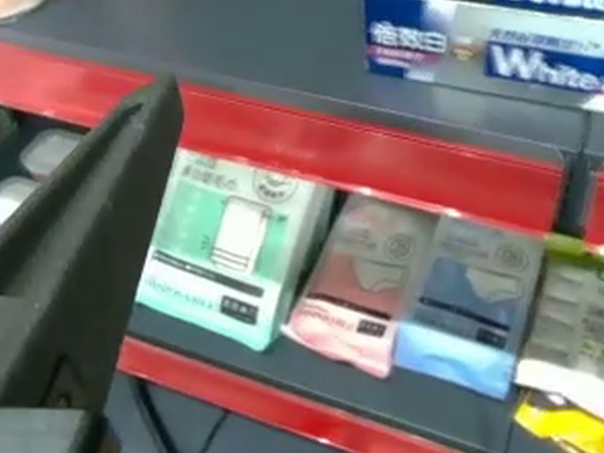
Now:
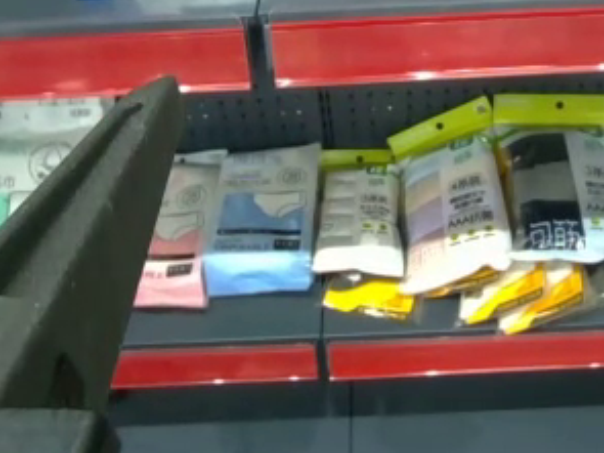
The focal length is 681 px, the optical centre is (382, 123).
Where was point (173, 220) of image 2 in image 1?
[377, 269]
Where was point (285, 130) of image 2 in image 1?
hidden
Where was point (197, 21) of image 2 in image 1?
[504, 141]
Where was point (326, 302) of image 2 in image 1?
[518, 417]
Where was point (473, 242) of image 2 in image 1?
out of view
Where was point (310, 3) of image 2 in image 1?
out of view
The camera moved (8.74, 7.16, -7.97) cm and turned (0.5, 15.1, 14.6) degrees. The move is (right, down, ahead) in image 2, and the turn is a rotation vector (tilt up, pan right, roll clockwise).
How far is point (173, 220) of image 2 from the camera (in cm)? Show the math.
In image 1: (377, 269)
Lens distortion: small
With the camera's turn undone = (377, 269) rotated by (-0.5, -15.1, -14.6) degrees = (235, 299)
Shift in y = 299 - 220 = 79 px
Pixels from centre = 299 - 123 = 176 px
Depth = (focal length * move down - pixels from centre * move ahead) / shift = (681 * 7.16 - 176 * (-7.97)) / 79 = (4875.96 - (-1402.72)) / 79 = 6278.68 / 79 = 79.5 cm
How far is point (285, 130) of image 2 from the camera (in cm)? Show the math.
In image 1: hidden, so can't triangulate
Estimated depth: about 86.9 cm
